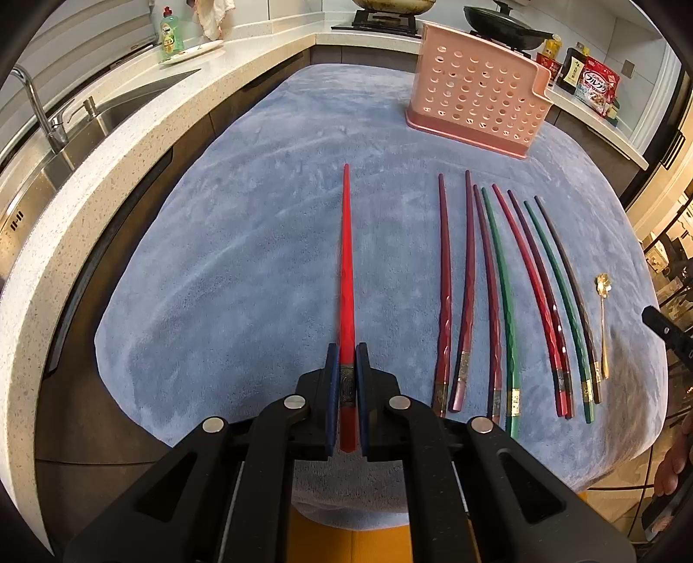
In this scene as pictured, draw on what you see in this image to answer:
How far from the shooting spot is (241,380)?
0.482 ft

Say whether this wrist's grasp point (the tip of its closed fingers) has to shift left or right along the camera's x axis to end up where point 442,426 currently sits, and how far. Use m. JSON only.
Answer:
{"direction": "right", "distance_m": 0.029}

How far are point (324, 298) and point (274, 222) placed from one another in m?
0.078

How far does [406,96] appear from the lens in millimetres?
356

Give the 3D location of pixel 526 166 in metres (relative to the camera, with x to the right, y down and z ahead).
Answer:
(0.251, -0.162, 0.287)

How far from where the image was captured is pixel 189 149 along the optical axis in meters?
0.285

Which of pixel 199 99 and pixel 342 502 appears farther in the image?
pixel 199 99

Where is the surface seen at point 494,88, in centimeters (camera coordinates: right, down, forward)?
(17.4, -22.9, 21.8)

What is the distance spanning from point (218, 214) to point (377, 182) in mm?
147

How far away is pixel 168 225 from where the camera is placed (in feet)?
0.660

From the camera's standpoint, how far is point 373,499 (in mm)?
117

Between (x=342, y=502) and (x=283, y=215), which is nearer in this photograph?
(x=342, y=502)

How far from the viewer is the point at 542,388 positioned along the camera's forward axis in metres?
0.149

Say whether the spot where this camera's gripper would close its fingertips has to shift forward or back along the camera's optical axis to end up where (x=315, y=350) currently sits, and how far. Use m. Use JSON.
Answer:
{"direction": "forward", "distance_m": 0.029}

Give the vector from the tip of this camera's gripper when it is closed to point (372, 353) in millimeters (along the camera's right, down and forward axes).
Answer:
(16, 10, 29)

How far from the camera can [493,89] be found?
0.219 meters

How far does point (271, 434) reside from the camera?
0.062 meters

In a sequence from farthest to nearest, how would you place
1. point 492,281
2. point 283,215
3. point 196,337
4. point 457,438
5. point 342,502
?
point 283,215, point 492,281, point 196,337, point 342,502, point 457,438

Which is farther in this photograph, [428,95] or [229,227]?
[428,95]

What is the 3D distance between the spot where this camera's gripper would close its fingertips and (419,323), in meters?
0.063

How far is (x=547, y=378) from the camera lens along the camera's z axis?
15.2 cm

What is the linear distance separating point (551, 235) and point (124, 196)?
0.457 m

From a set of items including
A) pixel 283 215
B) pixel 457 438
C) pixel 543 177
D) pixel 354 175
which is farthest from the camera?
pixel 543 177

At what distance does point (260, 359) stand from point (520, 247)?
0.774 ft

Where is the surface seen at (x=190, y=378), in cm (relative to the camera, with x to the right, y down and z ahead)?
(-10.2, 6.4, 14.3)

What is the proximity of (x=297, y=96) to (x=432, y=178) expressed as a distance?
0.851 ft

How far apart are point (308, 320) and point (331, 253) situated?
0.053 m
